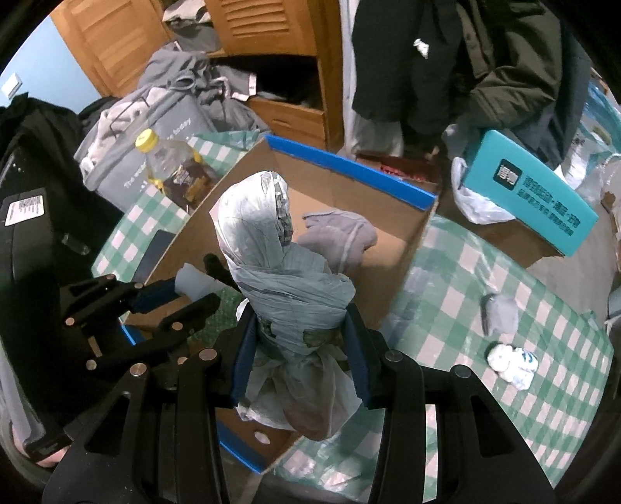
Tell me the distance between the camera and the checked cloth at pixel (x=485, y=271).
0.264 m
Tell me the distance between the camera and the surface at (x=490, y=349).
0.231 m
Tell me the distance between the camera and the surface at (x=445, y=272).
0.273 m
